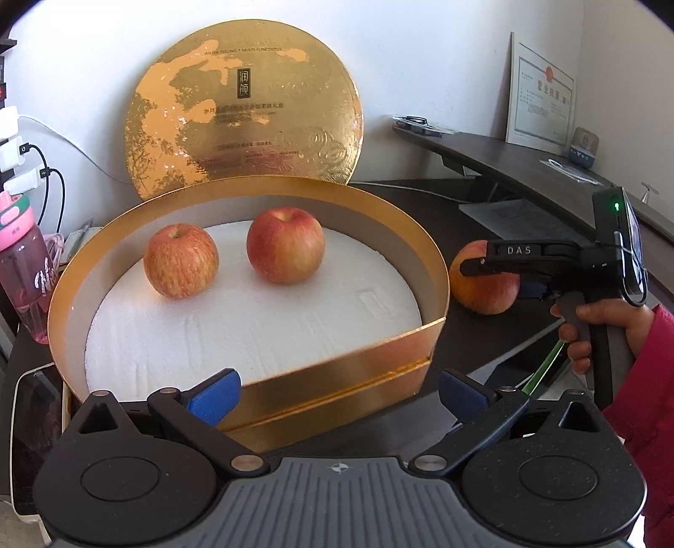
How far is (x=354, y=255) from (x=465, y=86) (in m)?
0.557

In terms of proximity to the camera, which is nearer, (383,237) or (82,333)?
(82,333)

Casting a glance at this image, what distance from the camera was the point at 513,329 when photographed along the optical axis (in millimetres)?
324

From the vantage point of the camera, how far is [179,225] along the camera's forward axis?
279 mm

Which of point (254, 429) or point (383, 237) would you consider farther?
point (383, 237)

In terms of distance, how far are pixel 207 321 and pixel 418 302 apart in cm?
21.1

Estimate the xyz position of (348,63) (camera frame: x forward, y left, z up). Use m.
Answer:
(0.457, -0.011, 0.424)

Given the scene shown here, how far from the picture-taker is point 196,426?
0.236 feet

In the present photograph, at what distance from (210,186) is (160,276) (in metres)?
0.175

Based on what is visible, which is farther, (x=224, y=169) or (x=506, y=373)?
(x=506, y=373)

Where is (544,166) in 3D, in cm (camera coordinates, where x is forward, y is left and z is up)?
(50.4, -41.4, 26.7)

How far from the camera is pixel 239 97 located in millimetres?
359

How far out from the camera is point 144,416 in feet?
0.263

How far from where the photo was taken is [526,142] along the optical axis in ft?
2.265

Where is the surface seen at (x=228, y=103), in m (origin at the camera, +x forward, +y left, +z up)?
(0.358, 0.159, 0.271)

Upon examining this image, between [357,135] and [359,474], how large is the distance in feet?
1.564

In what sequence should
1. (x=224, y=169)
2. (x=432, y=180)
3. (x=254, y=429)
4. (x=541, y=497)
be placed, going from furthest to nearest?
(x=432, y=180), (x=224, y=169), (x=254, y=429), (x=541, y=497)

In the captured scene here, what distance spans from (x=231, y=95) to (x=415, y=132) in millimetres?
336

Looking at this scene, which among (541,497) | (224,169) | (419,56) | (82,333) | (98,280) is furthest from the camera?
(419,56)

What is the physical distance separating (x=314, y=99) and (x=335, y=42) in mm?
166

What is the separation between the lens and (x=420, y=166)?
67.0 cm

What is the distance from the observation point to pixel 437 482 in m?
0.052

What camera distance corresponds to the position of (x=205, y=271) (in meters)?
0.275
